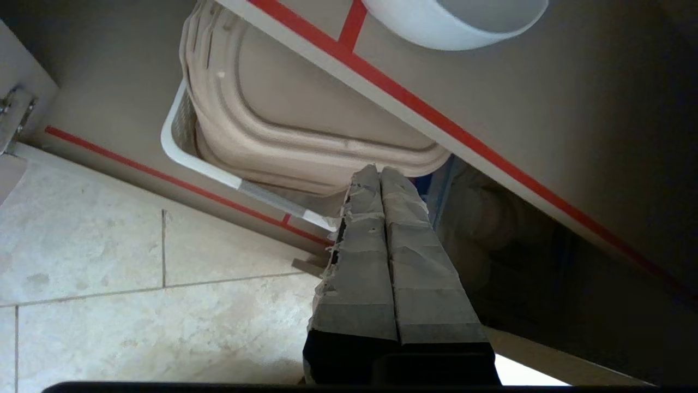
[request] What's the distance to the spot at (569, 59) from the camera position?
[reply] about 284 mm
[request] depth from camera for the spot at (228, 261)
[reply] about 625 mm
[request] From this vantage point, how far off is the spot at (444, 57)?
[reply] about 222 mm
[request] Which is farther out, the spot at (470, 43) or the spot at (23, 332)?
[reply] the spot at (23, 332)
